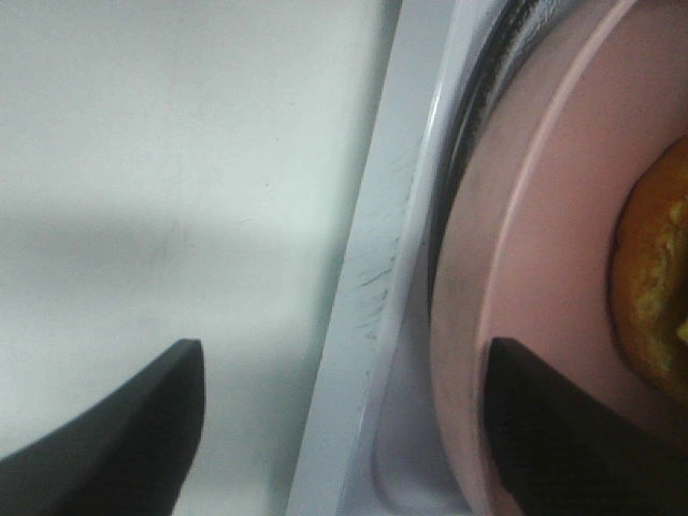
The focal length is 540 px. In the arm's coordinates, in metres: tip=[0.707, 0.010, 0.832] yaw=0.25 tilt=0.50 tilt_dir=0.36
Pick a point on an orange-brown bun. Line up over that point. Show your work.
Orange-brown bun: pixel (650, 253)
Spot straight below the gripper: (234, 269)
Error right in the picture ≈ 0.112 m
Error up in the picture ≈ 0.011 m
Picture right, in the arm's axes = (cos(yaw), sin(yaw)) = (cos(0.25), sin(0.25)) = (0.969, 0.247)
Picture up, in the arm's axes = (-sin(yaw), cos(yaw)) = (-0.247, 0.969)
Move = error right · picture right + error up · picture up = 0.112 · (0.969, 0.247) + 0.011 · (-0.247, 0.969) = (0.106, 0.038) m
Goal = tip + move = (0.707, 0.010) + (0.106, 0.038) = (0.813, 0.048) m
Length of the move = √(0.106² + 0.038²) = 0.113 m
Lined up to begin with (within 0.02 m)? 0.113 ≥ 0.02, so no
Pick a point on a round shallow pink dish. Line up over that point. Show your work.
Round shallow pink dish: pixel (593, 106)
Spot straight below the gripper: (234, 269)
Error right in the picture ≈ 0.102 m
Error up in the picture ≈ 0.055 m
Picture right, in the arm's axes = (cos(yaw), sin(yaw)) = (cos(0.25), sin(0.25)) = (0.969, 0.247)
Picture up, in the arm's axes = (-sin(yaw), cos(yaw)) = (-0.247, 0.969)
Move = error right · picture right + error up · picture up = 0.102 · (0.969, 0.247) + 0.055 · (-0.247, 0.969) = (0.085, 0.078) m
Goal = tip + move = (0.707, 0.010) + (0.085, 0.078) = (0.792, 0.088) m
Length of the move = √(0.085² + 0.078²) = 0.115 m
Lined up to begin with (within 0.02 m)? 0.115 ≥ 0.02, so no
